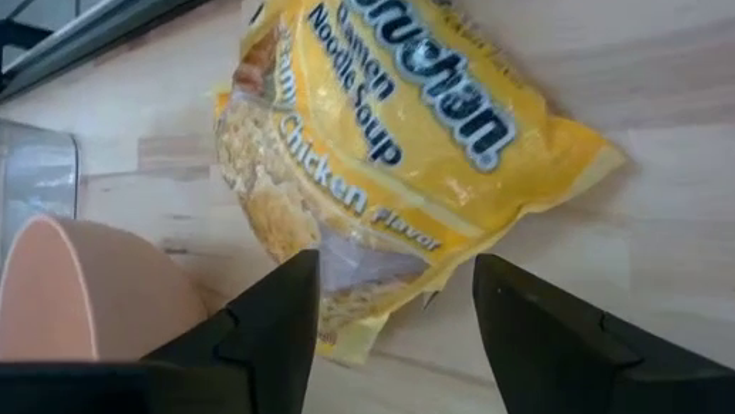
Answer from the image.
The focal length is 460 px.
As far as I can tell, pixel (515, 204) is 0.12 m from the camera.
The distance of pixel (23, 4) from pixel (158, 127) is about 4.20 m.
Measured from the camera, pixel (36, 204) sits behind pixel (575, 57) by 0.22 m.
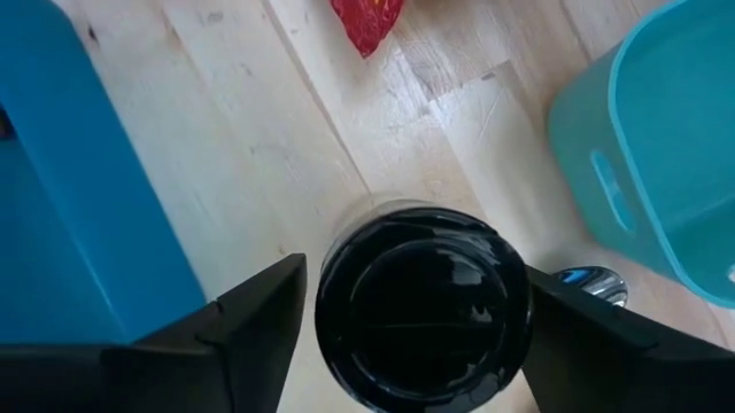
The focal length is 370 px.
As far as I can tell, pixel (118, 70) is 0.17 m from the camera.
The distance of pixel (153, 186) from pixel (612, 99) is about 0.19 m.
Measured from the camera, pixel (289, 100) sits behind pixel (438, 212) by 0.10 m.
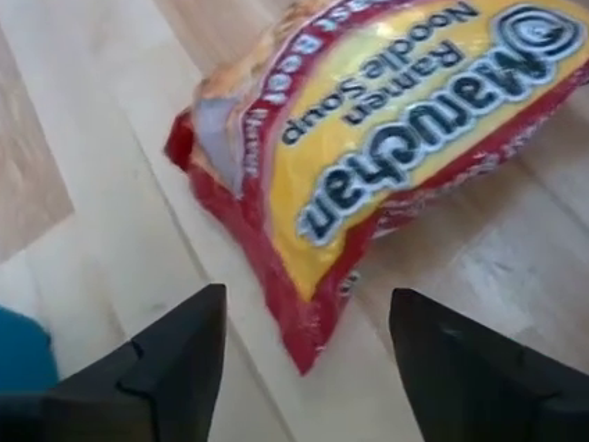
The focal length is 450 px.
As far as I can tell, pixel (396, 262) is 0.17 m from the camera.
The distance of pixel (396, 262) from pixel (436, 64) is about 0.07 m.
Measured from the camera, pixel (207, 42) sits behind pixel (436, 64) by 0.10 m.
